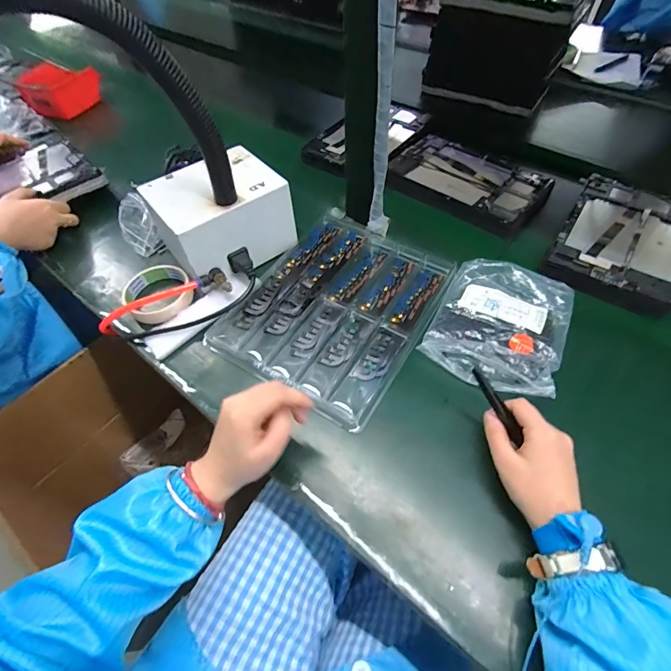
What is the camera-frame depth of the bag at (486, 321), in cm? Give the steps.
Edges: (429, 324), (562, 361)
Physical span parallel to the image plane ≈ 16.1 cm
Span in pixels = √((562 - 429)² + (361 - 324)²) = 138 px
Focal length ≈ 380 px
Depth = focal length · physical span / span in pixels = 380 · 16.1 / 138 = 44.3 cm
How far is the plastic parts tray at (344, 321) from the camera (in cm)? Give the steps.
Edges: (424, 252), (324, 417)
Physical span parallel to the image plane ≈ 24.7 cm
Span in pixels = √((424 - 324)² + (417 - 252)²) = 193 px
Depth = focal length · physical span / span in pixels = 380 · 24.7 / 193 = 48.6 cm
